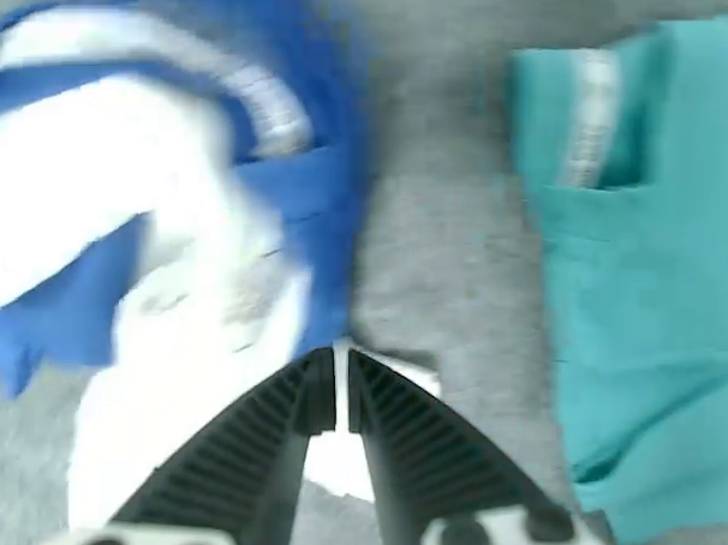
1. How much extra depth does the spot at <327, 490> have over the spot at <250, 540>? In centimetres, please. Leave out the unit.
17.3
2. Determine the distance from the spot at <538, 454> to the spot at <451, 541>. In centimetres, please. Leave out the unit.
18.4
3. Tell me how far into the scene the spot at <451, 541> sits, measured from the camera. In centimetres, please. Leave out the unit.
7.2
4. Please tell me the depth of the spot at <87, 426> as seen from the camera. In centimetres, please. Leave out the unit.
18.4
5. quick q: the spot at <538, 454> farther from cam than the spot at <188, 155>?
yes
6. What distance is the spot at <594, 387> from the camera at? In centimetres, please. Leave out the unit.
22.8
